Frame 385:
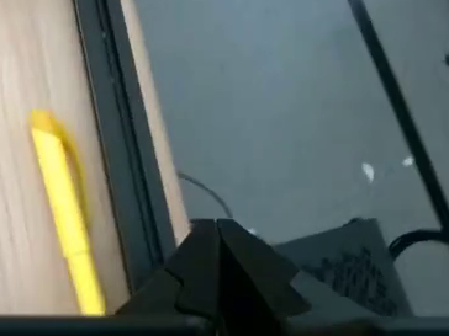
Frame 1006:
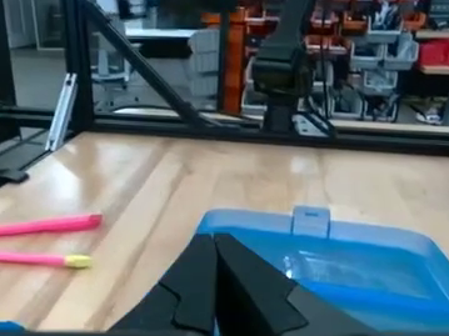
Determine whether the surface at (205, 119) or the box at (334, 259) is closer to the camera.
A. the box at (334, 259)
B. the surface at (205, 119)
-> A
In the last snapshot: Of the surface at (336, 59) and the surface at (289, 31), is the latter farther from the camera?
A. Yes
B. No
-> B
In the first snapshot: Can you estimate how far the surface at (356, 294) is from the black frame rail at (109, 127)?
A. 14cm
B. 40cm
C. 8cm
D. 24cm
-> B
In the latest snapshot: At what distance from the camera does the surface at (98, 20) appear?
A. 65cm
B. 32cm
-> A
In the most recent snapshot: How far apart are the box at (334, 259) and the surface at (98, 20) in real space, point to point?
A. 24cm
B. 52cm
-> B
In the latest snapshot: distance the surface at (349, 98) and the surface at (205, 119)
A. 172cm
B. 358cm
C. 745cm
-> A
